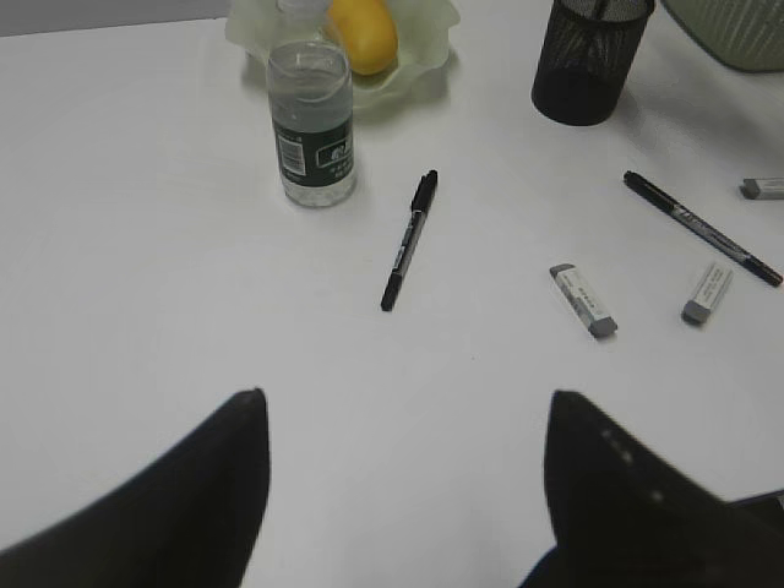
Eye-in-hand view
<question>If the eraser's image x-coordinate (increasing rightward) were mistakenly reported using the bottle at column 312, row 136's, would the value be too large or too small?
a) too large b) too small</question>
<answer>b</answer>
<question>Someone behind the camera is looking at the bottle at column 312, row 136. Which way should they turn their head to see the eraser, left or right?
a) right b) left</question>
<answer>a</answer>
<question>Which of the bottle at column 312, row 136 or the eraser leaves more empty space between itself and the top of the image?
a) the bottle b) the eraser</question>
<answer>b</answer>
